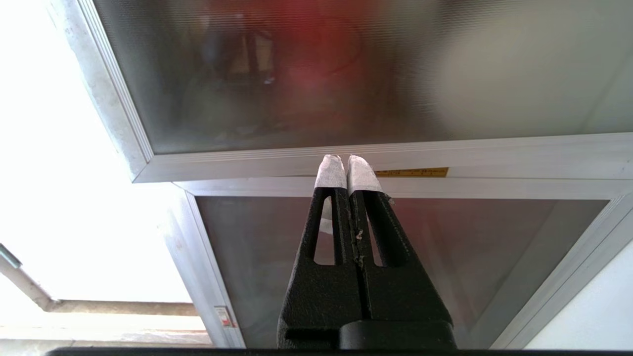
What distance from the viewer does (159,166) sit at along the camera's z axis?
1.438 ft

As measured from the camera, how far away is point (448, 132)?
0.41 m

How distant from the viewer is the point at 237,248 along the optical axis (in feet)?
1.73

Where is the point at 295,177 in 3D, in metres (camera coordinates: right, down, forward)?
(-0.031, -0.002, 0.423)

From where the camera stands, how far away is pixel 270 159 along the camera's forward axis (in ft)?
1.44

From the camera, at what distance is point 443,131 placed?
0.41 meters

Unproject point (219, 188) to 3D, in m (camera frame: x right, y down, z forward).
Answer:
(-0.134, 0.013, 0.432)

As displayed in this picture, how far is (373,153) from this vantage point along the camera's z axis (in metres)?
0.41

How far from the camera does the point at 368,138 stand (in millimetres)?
425

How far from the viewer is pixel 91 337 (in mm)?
1161
